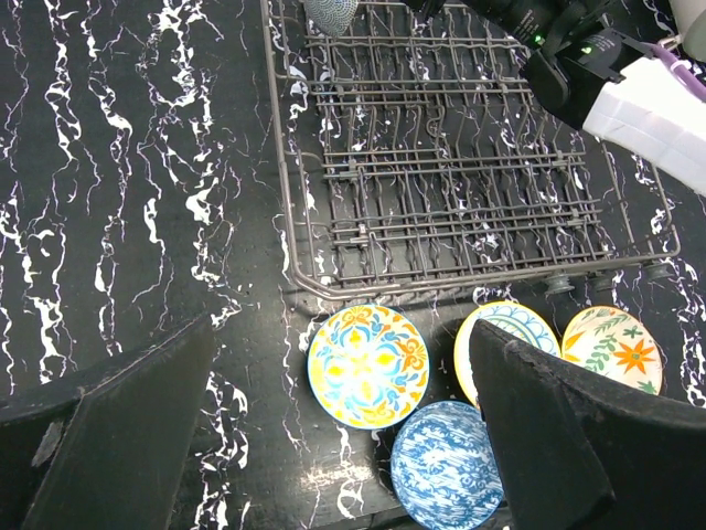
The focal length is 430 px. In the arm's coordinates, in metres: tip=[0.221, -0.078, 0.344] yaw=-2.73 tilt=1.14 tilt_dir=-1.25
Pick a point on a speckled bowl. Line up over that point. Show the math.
Speckled bowl: pixel (447, 485)
Spot straight below the gripper: (287, 362)
Error right in the image ≈ 0.168 m
Error up in the image ≈ -0.123 m
Image right, in the arm's axes = (cos(yaw), sin(yaw)) = (cos(-2.73), sin(-2.73)) = (-0.916, -0.400)
Image up, in the arm's axes = (-sin(yaw), cos(yaw)) = (0.400, -0.916)
Move = error right × image right + error up × image up = 0.168 × (-0.916, -0.400) + (-0.123) × (0.400, -0.916) = (-0.203, 0.045) m
New position = tip + move = (0.221, -0.078) + (-0.203, 0.045) = (0.018, -0.033) m
Length of the move = √((-0.203)² + 0.045²) = 0.208 m
Lined up before the move (within 0.02 m)? 0.208 ≥ 0.02, so no
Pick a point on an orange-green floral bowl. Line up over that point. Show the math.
Orange-green floral bowl: pixel (368, 358)
Spot straight below the gripper: (287, 362)
Error right in the image ≈ 0.087 m
Error up in the image ≈ 0.006 m
Image right, in the arm's axes = (cos(yaw), sin(yaw)) = (cos(-2.73), sin(-2.73)) = (-0.916, -0.400)
Image up, in the arm's axes = (-sin(yaw), cos(yaw)) = (0.400, -0.916)
Move = error right × image right + error up × image up = 0.087 × (-0.916, -0.400) + 0.006 × (0.400, -0.916) = (-0.077, -0.040) m
New position = tip + move = (0.221, -0.078) + (-0.077, -0.040) = (0.144, -0.118) m
Length of the move = √((-0.077)² + (-0.040)²) = 0.087 m
Lined up before the move (within 0.02 m)? 0.087 ≥ 0.02, so no
